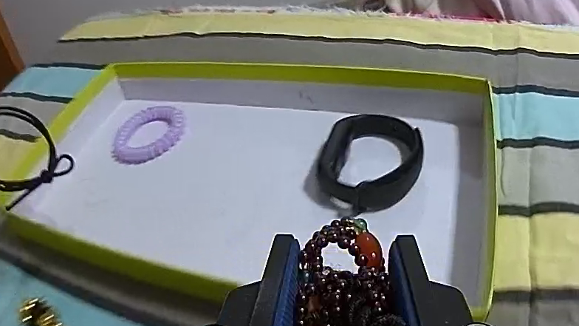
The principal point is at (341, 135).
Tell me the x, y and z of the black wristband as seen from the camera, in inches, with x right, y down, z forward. (0.6, 1.2, 8.9)
